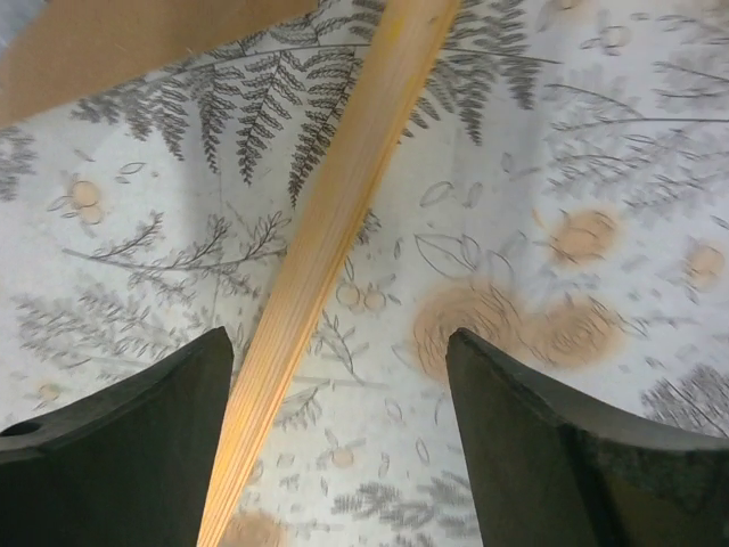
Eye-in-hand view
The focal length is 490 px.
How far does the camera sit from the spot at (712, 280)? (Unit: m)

0.184 m.

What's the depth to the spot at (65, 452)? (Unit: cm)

6.0 cm.

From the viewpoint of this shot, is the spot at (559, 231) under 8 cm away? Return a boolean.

False

